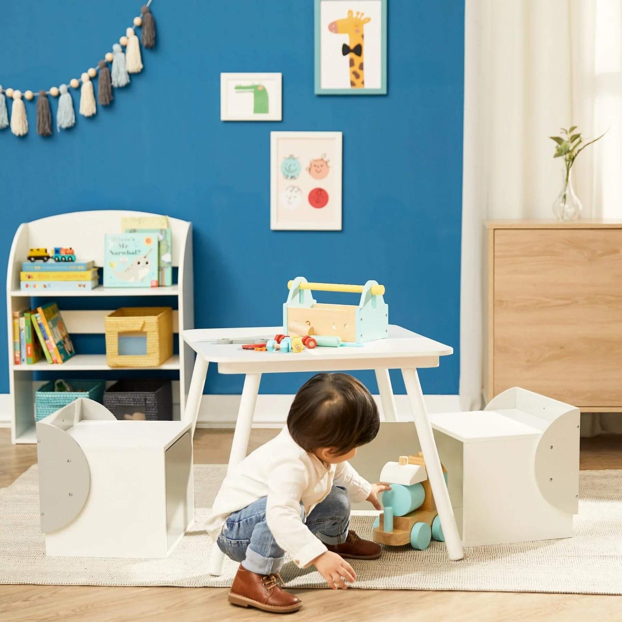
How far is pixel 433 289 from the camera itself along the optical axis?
11.1 feet

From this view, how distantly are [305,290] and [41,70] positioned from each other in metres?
1.78

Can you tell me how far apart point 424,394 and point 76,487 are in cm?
183

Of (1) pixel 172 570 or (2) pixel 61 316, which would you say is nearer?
(1) pixel 172 570

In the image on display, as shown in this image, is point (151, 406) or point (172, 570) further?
point (151, 406)

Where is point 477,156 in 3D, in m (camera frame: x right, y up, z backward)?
(0.67, 0.62, -3.27)

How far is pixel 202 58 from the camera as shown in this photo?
3279mm

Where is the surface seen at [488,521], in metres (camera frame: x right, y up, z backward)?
(0.44, -0.52, -2.03)

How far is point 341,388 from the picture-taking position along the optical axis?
1.66m

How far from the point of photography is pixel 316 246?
337cm

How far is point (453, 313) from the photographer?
3391 mm

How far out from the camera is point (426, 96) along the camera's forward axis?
329 centimetres

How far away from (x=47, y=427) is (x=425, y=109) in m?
2.08

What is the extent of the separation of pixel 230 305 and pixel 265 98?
85 cm

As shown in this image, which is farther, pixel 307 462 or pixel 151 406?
pixel 151 406

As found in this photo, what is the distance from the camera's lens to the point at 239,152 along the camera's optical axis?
3.32 m

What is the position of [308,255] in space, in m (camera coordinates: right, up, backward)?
(-0.01, 0.23, -3.38)

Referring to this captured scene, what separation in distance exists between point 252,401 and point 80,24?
2.10 metres

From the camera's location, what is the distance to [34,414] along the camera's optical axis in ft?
11.0

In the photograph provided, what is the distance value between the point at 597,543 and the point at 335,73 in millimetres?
2054

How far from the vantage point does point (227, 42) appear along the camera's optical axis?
3.27 m
